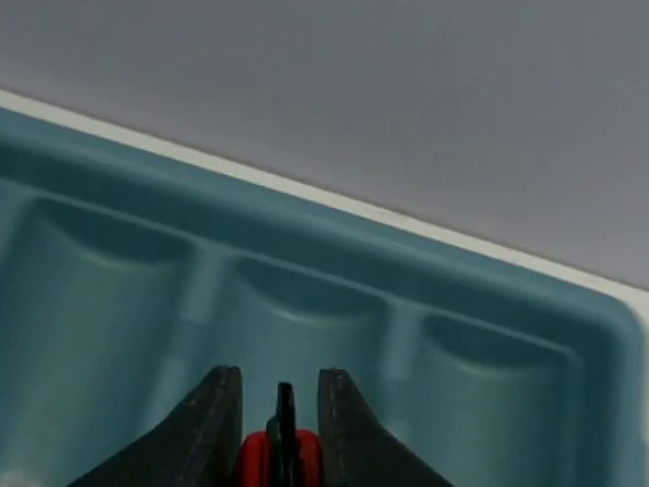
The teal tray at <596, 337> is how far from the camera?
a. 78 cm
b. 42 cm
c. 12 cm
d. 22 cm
b. 42 cm
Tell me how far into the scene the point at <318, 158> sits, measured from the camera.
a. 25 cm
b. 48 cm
b. 48 cm
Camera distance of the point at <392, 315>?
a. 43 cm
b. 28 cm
a. 43 cm
